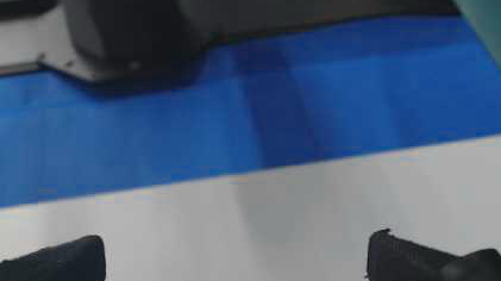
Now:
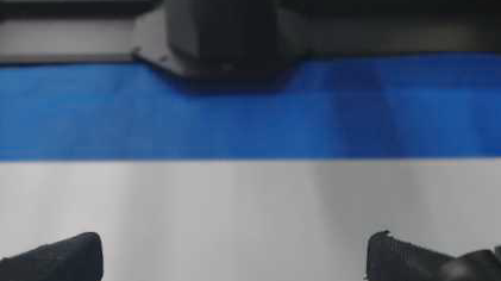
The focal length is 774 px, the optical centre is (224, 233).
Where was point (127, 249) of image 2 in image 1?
out of view
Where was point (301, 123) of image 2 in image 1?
[216, 119]
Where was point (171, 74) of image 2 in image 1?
[80, 80]
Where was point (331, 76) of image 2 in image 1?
[241, 61]
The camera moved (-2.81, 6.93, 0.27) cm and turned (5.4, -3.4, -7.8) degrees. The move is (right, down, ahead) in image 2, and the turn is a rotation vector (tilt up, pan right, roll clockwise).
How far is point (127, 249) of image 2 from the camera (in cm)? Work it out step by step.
Match in image 1: out of view, so can't triangulate
Depth by eye ~ 48.2 cm
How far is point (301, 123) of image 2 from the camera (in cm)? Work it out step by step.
Match in image 1: (216, 119)
Lens distortion: small
With the camera's turn undone = (216, 119) rotated by (-5.4, 3.4, 7.8) degrees = (272, 195)
Disparity in y = 195 - 123 = 72 px
Pixels from centre = 195 - 233 = -38 px
Depth = (focal length * move down - pixels from centre * move ahead) / disparity = (774 * 6.93 - (-38) * 0.27) / 72 = (5363.82 - (-10.26)) / 72 = 5374.08 / 72 = 74.6 cm
